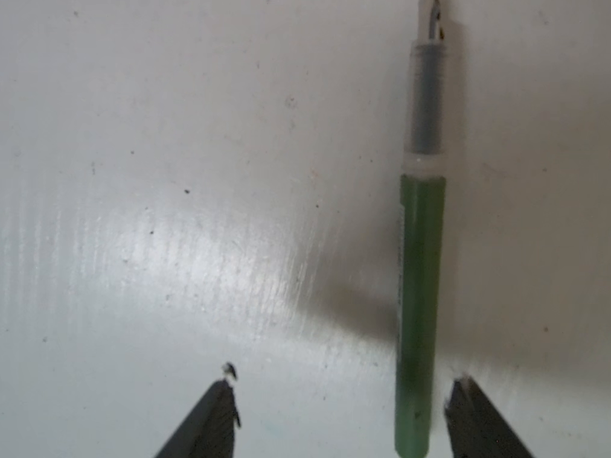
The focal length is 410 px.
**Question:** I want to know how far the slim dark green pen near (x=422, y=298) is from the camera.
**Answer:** approximately 4.4 inches

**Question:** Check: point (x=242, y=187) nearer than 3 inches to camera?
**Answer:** no

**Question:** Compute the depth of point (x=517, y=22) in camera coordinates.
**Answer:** approximately 3.7 inches

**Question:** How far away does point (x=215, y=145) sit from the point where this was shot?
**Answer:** approximately 4.6 inches

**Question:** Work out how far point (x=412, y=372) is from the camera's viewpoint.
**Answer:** approximately 4.7 inches

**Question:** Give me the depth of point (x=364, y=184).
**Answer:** approximately 4.5 inches

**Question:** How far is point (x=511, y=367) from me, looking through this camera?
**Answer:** approximately 4.8 inches

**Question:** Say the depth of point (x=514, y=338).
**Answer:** approximately 4.7 inches

